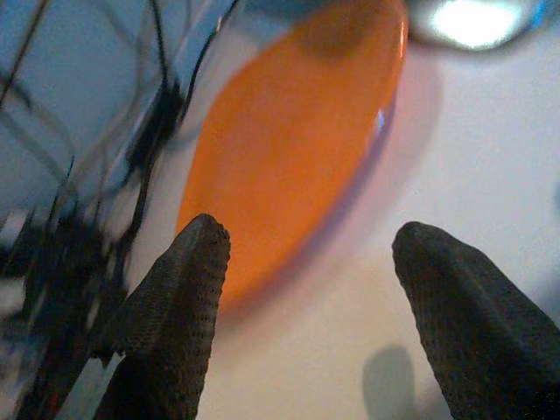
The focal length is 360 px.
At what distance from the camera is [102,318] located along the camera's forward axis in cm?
40.2

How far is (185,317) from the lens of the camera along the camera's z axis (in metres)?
0.069

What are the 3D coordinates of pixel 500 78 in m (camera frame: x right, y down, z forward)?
(0.087, -0.054, 0.141)

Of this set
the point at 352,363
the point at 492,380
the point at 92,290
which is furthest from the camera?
the point at 92,290

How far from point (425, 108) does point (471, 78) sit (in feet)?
0.070

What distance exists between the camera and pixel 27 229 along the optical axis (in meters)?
0.522

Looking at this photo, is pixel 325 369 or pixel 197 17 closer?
pixel 325 369

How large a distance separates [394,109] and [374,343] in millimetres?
109

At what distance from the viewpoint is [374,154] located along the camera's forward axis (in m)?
0.174

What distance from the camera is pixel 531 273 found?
0.111 m

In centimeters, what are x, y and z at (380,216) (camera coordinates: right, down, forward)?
(4.4, 0.2, 15.9)

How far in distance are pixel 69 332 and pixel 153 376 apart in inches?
16.46

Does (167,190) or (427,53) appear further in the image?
(167,190)

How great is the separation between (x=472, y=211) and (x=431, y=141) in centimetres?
3.9

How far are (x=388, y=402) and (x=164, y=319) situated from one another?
103 mm

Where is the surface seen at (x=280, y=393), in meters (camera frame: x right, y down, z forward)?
(-0.001, 0.085, 0.168)

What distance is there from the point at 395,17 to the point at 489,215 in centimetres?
12.8

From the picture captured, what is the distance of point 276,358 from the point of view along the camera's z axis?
0.580 feet

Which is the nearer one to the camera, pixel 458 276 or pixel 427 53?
pixel 458 276

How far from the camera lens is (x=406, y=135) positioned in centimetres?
16.4

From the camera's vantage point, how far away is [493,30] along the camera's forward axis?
150 millimetres

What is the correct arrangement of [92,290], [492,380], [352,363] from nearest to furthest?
[492,380] → [352,363] → [92,290]

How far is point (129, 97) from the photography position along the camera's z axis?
55.5 cm
